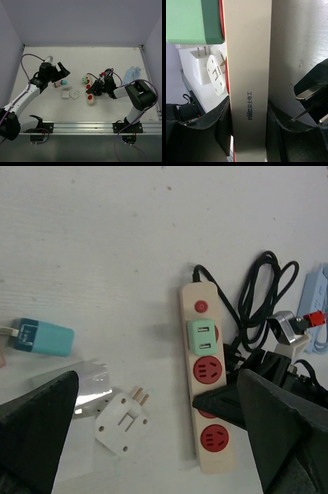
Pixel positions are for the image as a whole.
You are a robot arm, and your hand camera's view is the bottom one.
Input: I need to know which is nearer the camera, the white plug at (122, 418) or the teal adapter at (44, 337). Tell me briefly.
Output: Should be the teal adapter.
Input: Tell me how wide the green plug at (201, 337) is. Tell me briefly.
Output: Maybe 3.0cm.
Input: Find the real distance, not the image one, between the teal adapter at (44, 337) and the beige power strip at (206, 368). Tell me briefly.
Output: About 19.3cm, straight-line.
Input: Distance from camera: which is greater, the beige power strip at (206, 368) or the green plug at (201, 337)? Tell me briefly.
Output: The beige power strip, I'd say.
